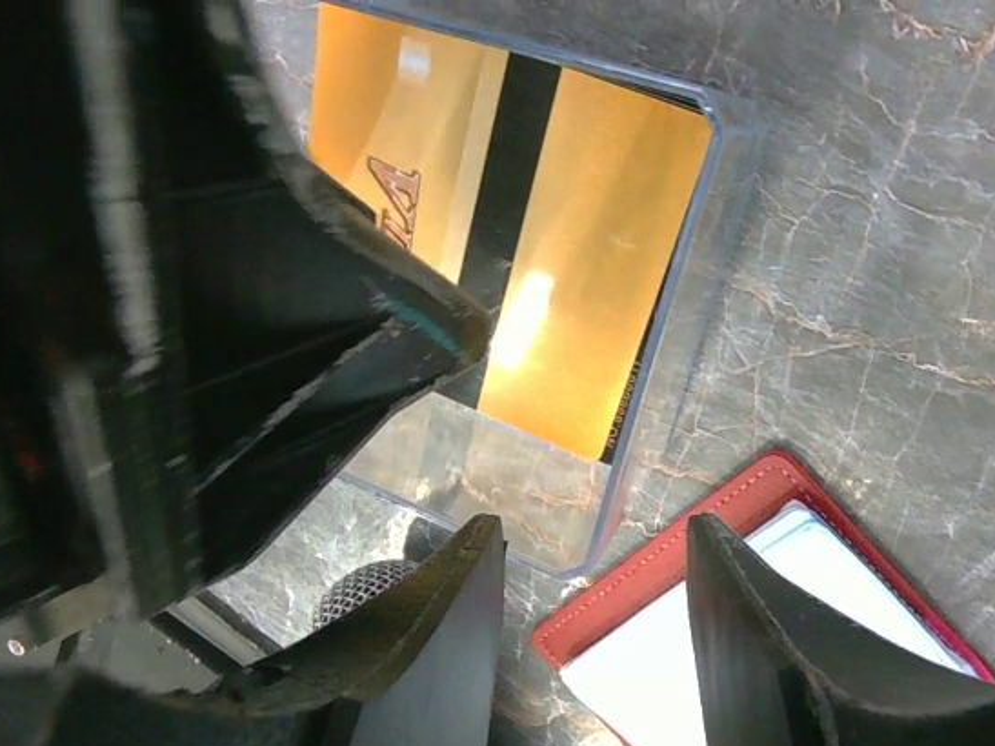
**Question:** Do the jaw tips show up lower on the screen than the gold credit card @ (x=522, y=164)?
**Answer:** Yes.

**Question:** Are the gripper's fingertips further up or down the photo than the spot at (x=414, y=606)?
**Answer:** Up.

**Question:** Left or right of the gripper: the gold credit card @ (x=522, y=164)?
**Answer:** Left.

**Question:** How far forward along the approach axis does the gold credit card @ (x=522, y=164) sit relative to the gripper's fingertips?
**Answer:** Around 0.080 metres.

